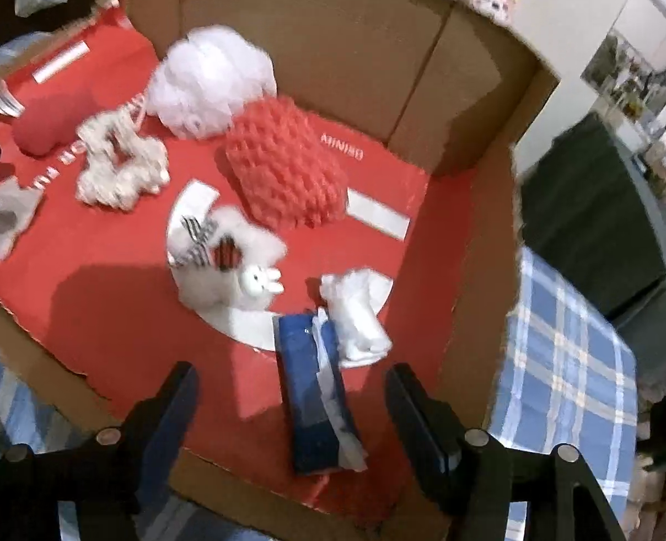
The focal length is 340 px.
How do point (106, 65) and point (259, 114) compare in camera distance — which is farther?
point (106, 65)

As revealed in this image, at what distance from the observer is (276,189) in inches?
6.75

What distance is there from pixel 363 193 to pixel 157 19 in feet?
0.82

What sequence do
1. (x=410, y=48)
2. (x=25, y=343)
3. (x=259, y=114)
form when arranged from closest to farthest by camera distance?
(x=25, y=343)
(x=259, y=114)
(x=410, y=48)

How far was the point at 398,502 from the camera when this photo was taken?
0.12 metres

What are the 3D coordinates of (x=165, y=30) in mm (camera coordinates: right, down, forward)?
(-145, -225, 228)

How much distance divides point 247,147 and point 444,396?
0.16m

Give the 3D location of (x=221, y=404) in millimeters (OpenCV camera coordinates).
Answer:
(-49, 61, 140)

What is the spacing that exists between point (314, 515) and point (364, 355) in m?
0.08

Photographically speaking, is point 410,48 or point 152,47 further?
point 152,47

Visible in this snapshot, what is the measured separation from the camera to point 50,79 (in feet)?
0.57

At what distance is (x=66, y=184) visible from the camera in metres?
0.17

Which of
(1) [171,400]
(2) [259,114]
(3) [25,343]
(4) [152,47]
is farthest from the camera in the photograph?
(4) [152,47]

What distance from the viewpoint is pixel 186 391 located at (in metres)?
0.09

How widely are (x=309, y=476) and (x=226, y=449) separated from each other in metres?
0.04

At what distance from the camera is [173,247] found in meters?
0.17

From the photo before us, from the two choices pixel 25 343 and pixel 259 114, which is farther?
pixel 259 114

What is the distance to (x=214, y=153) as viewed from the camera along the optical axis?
213mm

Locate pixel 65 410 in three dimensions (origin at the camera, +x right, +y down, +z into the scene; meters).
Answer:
(-0.094, 0.050, 0.086)

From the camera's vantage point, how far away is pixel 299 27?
0.676 feet

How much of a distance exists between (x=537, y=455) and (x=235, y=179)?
0.21 m

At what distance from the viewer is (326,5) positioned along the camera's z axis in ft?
0.61

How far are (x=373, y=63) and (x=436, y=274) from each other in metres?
0.15
